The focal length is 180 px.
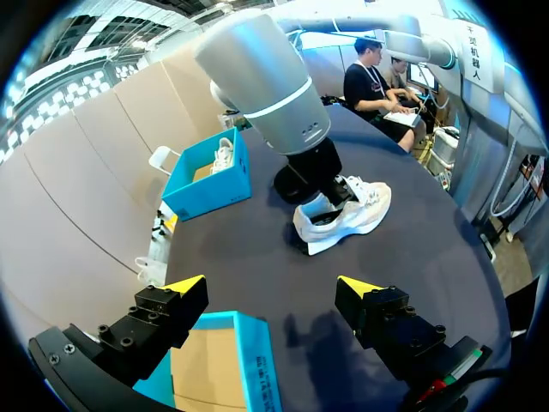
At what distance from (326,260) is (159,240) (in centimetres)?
208.4

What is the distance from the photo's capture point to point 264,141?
0.888m

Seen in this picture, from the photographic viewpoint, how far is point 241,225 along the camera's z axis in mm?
557

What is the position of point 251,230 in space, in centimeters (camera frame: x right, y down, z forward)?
(-6.1, 5.9, 53.2)

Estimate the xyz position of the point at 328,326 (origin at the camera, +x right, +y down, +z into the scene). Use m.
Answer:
(0.114, 0.238, 0.305)

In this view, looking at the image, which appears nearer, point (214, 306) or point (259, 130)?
point (259, 130)

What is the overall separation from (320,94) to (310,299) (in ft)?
7.967

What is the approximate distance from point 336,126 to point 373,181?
43.8 cm

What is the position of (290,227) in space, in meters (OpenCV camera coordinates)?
(0.049, 0.046, 0.500)

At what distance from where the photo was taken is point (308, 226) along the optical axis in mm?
376

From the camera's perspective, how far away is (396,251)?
354 millimetres

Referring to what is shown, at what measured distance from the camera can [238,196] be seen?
0.616 meters

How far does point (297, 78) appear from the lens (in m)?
0.151

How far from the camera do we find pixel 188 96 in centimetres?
209.4

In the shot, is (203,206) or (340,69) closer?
(203,206)

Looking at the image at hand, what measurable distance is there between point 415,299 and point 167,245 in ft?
6.883

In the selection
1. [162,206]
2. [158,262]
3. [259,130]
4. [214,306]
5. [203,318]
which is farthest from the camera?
[162,206]

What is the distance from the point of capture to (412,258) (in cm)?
32.8

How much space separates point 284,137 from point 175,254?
1.823 feet

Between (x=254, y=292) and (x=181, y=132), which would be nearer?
(x=254, y=292)

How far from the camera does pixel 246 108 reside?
179 millimetres

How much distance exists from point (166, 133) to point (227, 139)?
6.794 feet

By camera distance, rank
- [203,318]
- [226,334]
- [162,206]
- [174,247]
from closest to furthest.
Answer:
1. [203,318]
2. [226,334]
3. [174,247]
4. [162,206]
